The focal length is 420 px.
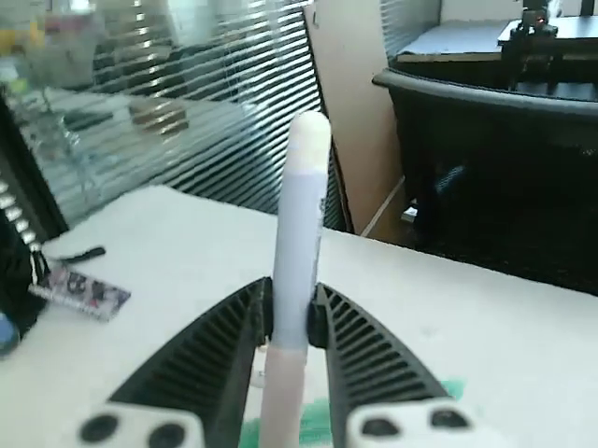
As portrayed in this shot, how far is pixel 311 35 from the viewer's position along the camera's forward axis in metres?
1.100

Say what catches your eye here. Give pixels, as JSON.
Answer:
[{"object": "white pen", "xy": [299, 204]}]

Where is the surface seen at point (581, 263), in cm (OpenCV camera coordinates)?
(39.9, 5.7, 61.5)

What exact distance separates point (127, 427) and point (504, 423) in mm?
364

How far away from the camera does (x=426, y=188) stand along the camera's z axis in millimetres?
710

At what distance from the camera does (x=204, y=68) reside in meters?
0.934

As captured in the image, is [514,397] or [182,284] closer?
[514,397]

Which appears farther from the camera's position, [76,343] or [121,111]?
[121,111]

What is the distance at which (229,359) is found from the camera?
96 millimetres

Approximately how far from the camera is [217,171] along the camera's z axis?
1.023 m

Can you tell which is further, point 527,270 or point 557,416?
point 527,270

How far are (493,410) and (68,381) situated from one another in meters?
0.417

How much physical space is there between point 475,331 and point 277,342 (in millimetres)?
359

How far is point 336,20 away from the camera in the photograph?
1.189 meters

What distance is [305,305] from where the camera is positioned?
5.24 inches

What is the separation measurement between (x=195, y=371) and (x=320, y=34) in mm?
1177

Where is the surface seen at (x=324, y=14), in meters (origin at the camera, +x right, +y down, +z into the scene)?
(0.046, -0.564, 1.136)

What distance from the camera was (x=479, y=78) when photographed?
1.427 meters
